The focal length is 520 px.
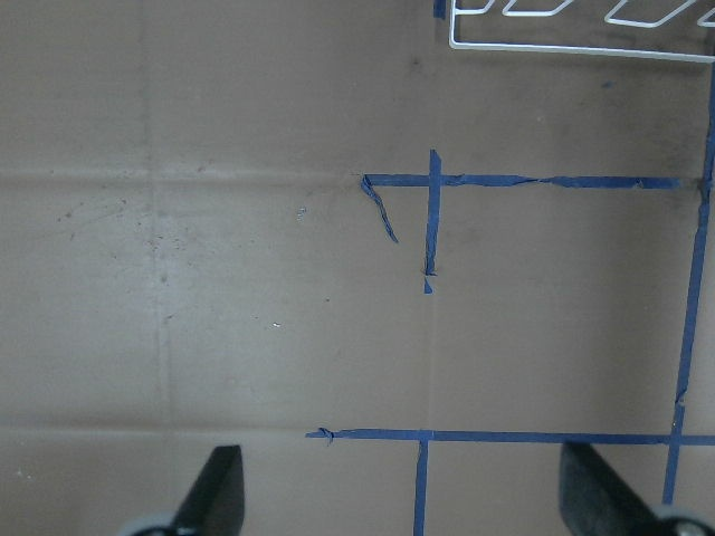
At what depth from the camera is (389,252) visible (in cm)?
47.0

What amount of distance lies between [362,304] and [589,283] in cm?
20.7

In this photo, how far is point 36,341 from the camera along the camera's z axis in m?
0.490

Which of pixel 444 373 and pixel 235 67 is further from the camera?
pixel 444 373

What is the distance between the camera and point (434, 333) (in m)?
0.481

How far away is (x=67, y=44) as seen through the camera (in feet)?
1.462

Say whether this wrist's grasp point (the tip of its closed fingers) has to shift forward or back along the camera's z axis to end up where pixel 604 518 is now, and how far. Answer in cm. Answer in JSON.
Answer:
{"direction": "back", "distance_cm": 4.2}

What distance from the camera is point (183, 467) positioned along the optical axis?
0.509m

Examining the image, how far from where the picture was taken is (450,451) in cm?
50.0

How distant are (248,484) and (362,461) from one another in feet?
0.376

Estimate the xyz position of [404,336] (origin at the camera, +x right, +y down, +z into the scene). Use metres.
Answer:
(0.042, 0.064, 0.482)

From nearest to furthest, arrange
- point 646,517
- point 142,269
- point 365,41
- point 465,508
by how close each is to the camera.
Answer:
1. point 646,517
2. point 365,41
3. point 142,269
4. point 465,508

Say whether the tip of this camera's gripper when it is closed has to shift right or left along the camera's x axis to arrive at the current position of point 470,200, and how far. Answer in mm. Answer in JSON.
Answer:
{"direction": "right", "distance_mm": 87}

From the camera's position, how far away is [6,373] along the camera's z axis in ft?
1.629

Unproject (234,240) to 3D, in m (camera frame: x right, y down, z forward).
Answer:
(-0.114, -0.025, 0.471)

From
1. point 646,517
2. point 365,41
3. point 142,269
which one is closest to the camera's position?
point 646,517

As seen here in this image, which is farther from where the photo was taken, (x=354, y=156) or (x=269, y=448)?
(x=269, y=448)

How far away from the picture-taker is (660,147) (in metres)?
0.451

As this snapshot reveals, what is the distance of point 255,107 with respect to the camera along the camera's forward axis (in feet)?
1.482

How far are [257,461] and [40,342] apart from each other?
235 mm

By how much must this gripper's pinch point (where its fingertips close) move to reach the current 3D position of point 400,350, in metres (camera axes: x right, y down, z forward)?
(0.026, 0.019, 0.324)

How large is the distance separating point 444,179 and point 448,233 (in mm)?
49

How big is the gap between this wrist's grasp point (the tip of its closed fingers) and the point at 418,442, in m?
0.359

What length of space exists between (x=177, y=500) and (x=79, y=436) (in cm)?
11.4

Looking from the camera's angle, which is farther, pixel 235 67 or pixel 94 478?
pixel 94 478

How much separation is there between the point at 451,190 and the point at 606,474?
0.357 m

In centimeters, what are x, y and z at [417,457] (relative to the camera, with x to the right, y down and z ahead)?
(5.5, 18.3, 50.2)
